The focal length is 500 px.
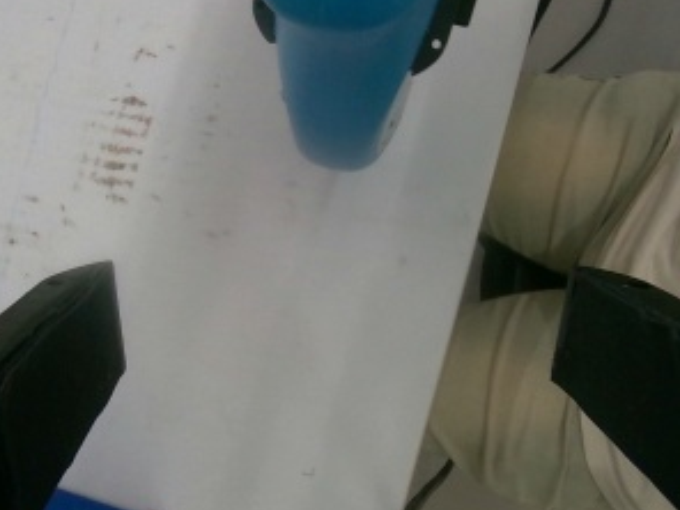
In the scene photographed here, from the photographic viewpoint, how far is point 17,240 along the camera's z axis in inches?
12.45

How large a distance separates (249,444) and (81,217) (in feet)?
0.61

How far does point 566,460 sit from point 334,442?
8.26 inches

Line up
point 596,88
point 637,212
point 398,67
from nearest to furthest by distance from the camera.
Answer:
point 398,67
point 637,212
point 596,88

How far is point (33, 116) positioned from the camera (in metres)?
0.32

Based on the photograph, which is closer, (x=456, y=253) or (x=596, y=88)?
(x=456, y=253)

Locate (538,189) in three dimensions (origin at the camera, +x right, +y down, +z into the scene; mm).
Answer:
(170, -57, 452)

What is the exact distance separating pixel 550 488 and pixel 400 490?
0.598 ft

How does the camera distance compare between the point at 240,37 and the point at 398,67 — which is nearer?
the point at 398,67

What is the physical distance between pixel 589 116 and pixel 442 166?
190 mm

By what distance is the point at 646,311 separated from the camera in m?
0.08

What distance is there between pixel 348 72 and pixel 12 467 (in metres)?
0.11

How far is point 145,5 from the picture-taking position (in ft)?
1.07

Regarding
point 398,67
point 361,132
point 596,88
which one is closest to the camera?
point 398,67

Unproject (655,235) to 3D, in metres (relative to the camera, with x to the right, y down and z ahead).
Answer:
(0.236, -0.015, 0.400)

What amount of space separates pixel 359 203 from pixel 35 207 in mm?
218

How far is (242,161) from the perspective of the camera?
1.060 ft

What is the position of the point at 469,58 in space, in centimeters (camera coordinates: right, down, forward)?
(8.3, -12.7, 33.0)

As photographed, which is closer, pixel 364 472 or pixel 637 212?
pixel 364 472

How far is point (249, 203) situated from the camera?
0.32 m

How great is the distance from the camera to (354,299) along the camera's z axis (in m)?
0.32

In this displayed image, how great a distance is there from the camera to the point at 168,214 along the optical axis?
0.32 metres

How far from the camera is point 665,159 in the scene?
1.368ft
